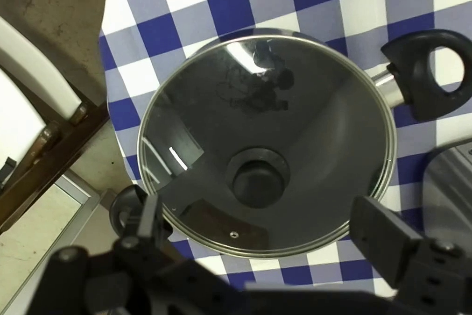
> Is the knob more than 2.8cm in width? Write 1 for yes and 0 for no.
1
